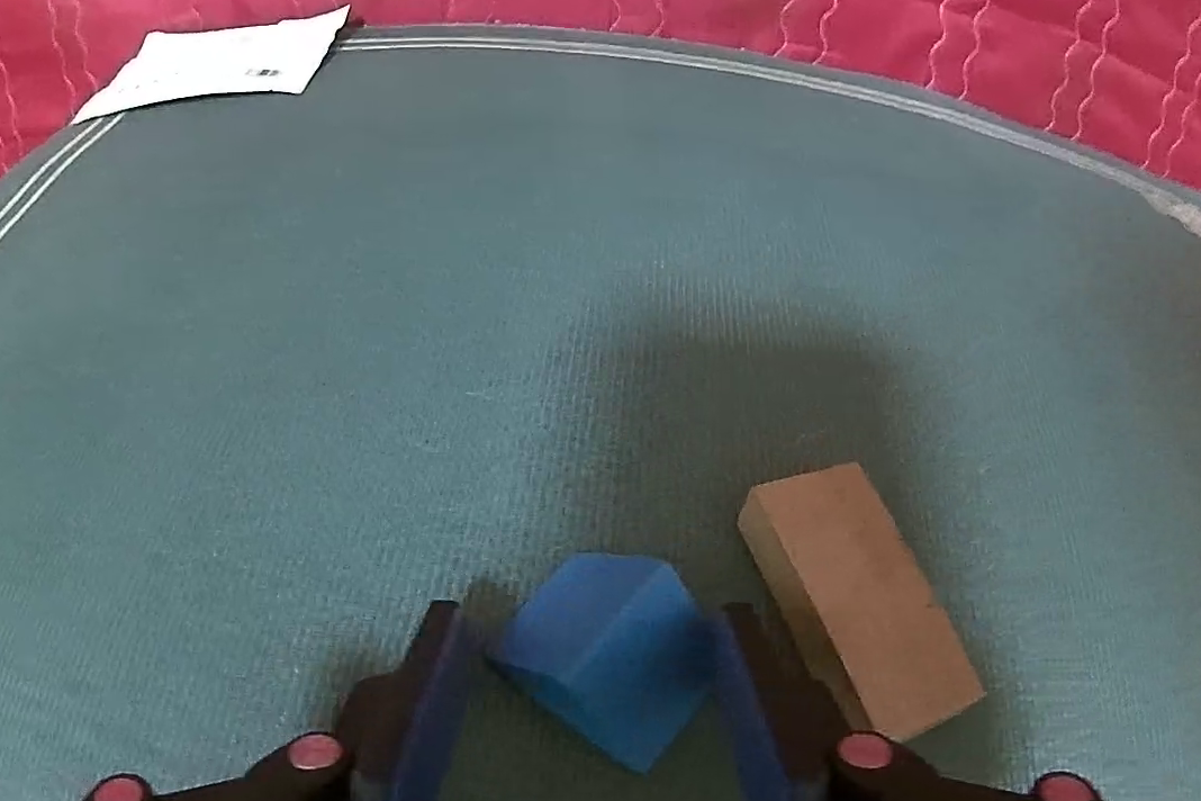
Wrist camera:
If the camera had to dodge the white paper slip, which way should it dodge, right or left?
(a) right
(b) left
(a)
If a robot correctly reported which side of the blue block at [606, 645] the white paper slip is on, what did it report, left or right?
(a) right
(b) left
(b)
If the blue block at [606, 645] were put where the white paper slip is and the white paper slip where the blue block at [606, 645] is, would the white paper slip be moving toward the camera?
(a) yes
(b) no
(a)
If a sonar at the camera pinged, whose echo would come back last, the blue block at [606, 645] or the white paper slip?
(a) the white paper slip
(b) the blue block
(a)
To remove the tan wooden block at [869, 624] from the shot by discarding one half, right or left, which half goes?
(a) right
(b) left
(a)
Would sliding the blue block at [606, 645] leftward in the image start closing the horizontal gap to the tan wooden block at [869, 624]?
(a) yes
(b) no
(b)
